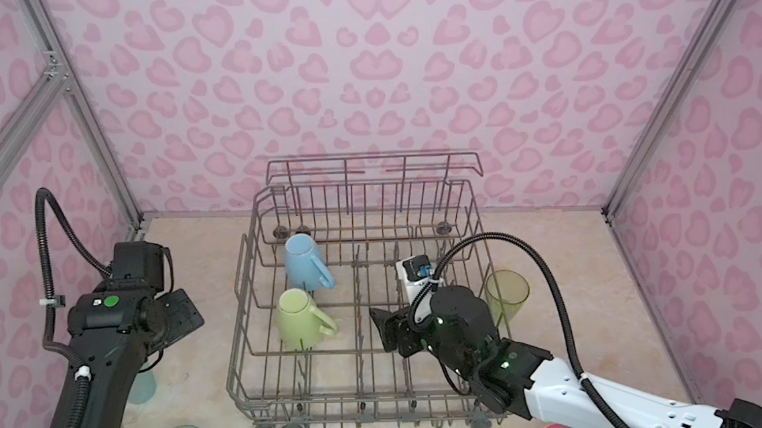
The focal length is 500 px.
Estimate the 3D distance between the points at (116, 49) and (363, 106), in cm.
48.5
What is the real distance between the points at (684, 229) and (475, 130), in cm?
46.9
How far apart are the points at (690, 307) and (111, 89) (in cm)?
124.3
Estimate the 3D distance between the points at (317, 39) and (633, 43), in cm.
59.5
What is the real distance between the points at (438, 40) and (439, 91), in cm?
10.5
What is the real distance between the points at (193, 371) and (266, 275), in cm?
25.5
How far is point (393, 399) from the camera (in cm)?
89.1
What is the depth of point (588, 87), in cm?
102.3
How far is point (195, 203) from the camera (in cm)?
123.1
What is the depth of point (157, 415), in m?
0.91
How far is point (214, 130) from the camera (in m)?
1.09
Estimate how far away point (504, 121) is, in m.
1.08
